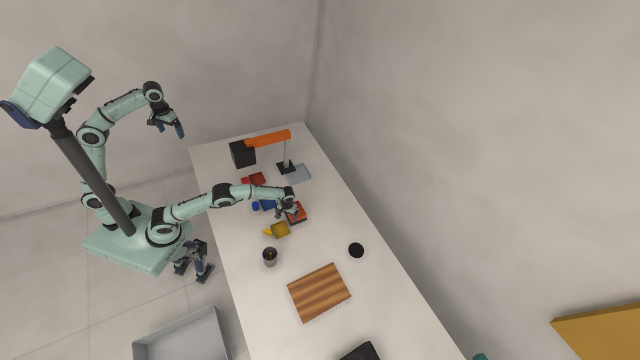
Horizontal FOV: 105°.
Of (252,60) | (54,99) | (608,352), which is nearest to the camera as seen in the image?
(54,99)

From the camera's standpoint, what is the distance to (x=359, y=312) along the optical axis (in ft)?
4.140

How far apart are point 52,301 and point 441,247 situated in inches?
106.39

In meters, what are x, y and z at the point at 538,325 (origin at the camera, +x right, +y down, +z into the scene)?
(1.050, 0.699, 1.194)

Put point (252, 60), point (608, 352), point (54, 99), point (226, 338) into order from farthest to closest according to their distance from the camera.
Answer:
1. point (252, 60)
2. point (226, 338)
3. point (608, 352)
4. point (54, 99)

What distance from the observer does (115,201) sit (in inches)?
40.53

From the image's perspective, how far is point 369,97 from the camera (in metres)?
1.780

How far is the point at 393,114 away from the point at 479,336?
1495 millimetres

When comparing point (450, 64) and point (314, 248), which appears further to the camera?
point (314, 248)

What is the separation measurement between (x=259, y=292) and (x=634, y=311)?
4.659 feet

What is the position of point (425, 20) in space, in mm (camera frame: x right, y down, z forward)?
(522, -790, 1230)

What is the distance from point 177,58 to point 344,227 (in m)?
1.646

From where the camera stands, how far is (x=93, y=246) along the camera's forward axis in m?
1.165

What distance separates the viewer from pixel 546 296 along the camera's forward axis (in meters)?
1.121

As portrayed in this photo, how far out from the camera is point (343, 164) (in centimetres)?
242.5

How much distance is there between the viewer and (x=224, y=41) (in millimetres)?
1813

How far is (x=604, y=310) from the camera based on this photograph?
0.915 meters

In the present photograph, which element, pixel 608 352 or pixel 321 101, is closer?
pixel 608 352

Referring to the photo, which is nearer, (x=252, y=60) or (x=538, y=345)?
(x=538, y=345)

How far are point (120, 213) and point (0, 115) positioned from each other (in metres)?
1.318

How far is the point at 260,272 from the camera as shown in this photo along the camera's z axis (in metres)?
1.314

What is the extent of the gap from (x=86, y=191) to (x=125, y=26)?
1058mm

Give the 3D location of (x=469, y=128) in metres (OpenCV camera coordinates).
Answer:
(0.722, -0.249, 1.200)
